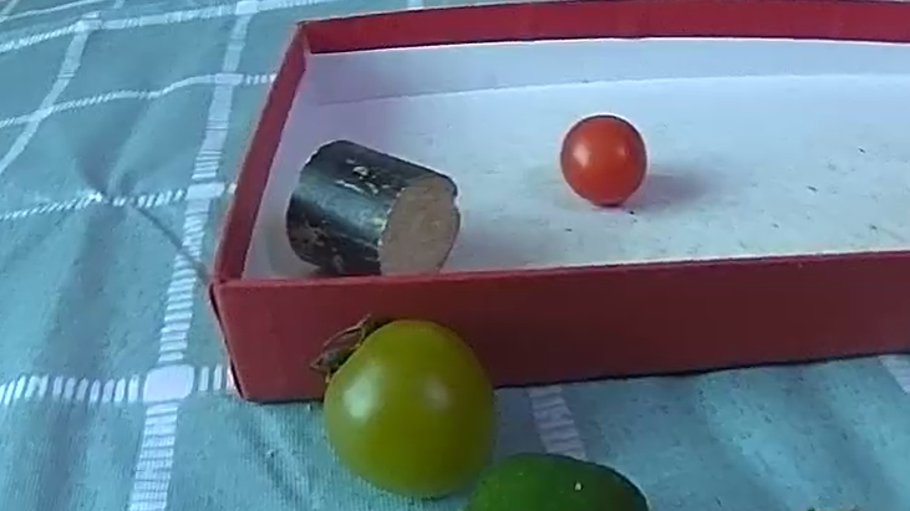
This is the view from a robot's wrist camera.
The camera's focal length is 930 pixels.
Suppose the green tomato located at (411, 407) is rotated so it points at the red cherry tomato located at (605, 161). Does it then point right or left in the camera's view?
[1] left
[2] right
[2]

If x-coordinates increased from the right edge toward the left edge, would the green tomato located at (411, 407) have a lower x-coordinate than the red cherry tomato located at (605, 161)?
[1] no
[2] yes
[1]

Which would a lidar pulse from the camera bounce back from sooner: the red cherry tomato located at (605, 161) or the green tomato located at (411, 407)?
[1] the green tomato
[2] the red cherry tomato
[1]

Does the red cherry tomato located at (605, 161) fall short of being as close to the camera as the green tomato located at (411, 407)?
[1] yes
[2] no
[1]

